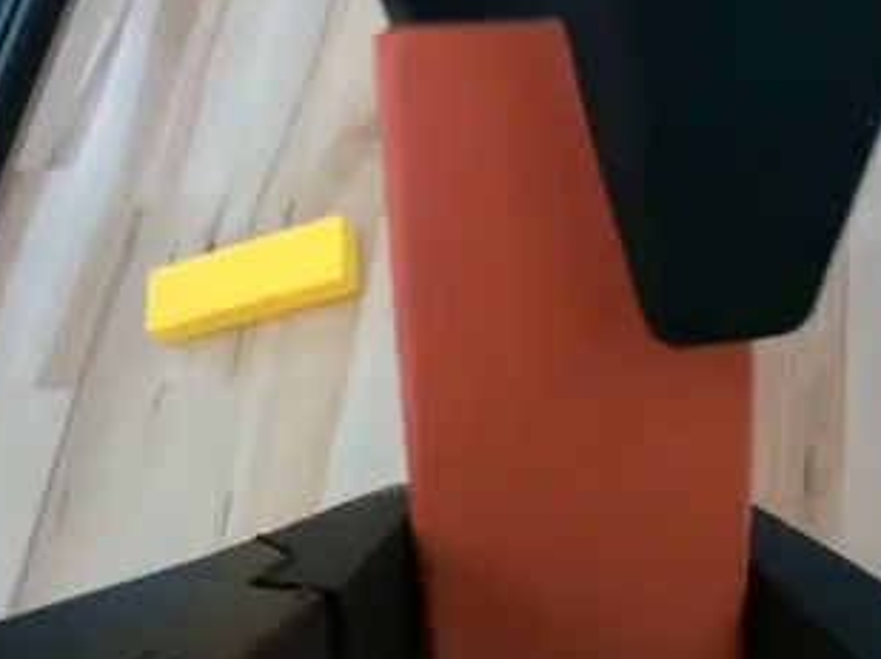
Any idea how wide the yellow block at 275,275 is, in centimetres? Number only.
3.3
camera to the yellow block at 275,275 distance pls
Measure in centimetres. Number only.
36.3
